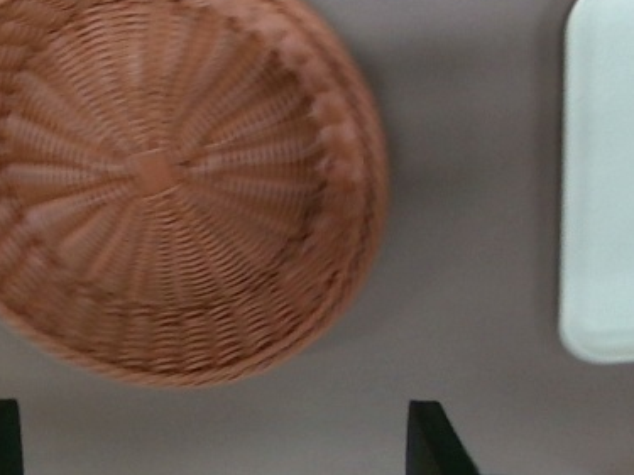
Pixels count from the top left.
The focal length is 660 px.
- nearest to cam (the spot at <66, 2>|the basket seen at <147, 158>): The spot at <66, 2>.
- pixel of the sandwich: No sandwich visible.
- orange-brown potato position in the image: Not found.
